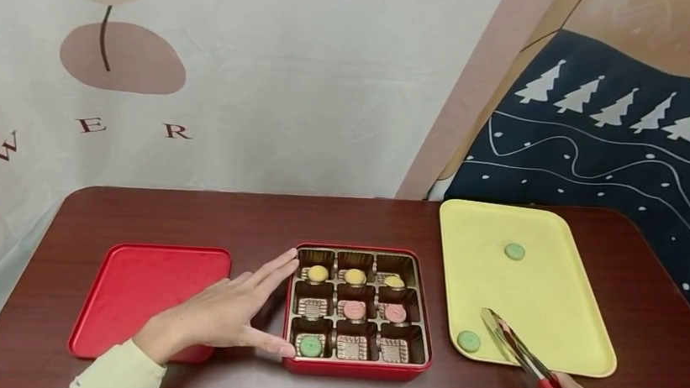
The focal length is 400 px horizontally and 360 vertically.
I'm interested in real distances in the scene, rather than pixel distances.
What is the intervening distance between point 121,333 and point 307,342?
0.245 metres

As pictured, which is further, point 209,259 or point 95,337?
point 209,259

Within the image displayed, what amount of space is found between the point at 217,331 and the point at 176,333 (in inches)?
1.79

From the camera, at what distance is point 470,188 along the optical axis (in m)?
0.740

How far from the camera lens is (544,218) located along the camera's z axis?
72.0cm

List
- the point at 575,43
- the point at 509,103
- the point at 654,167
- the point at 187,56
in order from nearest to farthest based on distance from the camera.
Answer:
the point at 187,56 < the point at 575,43 < the point at 509,103 < the point at 654,167

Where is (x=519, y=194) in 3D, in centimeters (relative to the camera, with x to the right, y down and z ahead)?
(31.7, 0.1, 75.3)

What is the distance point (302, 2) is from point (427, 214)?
43.6 centimetres

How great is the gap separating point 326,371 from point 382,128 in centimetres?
37.1

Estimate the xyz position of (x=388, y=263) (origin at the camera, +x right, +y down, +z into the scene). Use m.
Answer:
(0.064, 0.117, 0.602)

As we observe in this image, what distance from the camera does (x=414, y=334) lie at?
1.716ft

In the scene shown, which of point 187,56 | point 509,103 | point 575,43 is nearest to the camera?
point 187,56

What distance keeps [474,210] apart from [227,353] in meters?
0.478

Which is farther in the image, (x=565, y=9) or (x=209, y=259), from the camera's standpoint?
(x=209, y=259)

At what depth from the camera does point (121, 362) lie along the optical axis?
35.8cm

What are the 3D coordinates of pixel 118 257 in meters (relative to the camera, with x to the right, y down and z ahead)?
(-0.335, 0.104, 0.560)

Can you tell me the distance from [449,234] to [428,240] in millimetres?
54

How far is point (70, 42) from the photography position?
1.458 ft

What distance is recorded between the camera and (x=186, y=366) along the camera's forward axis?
0.489 meters

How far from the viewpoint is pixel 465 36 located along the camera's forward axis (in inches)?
18.81

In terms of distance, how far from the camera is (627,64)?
545 millimetres

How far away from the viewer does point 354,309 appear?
1.806ft
